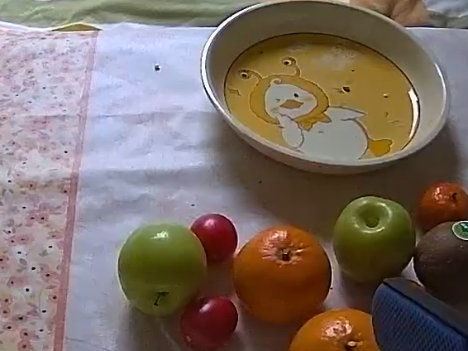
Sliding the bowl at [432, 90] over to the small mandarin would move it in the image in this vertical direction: down.
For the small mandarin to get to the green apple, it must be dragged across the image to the left.
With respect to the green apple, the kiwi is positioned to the right in the frame.
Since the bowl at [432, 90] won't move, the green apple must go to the right in the image to meet it.
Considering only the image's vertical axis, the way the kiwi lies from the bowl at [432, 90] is down.
